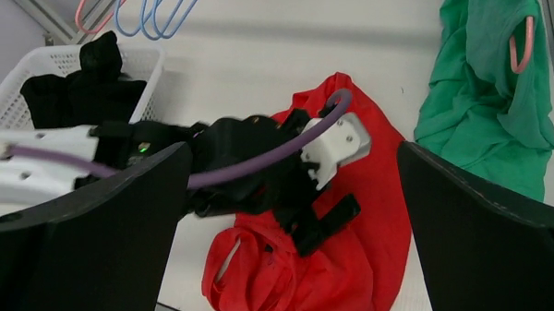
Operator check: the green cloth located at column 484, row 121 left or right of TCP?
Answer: right
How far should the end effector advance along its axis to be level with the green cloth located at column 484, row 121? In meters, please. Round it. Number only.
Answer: 0.21
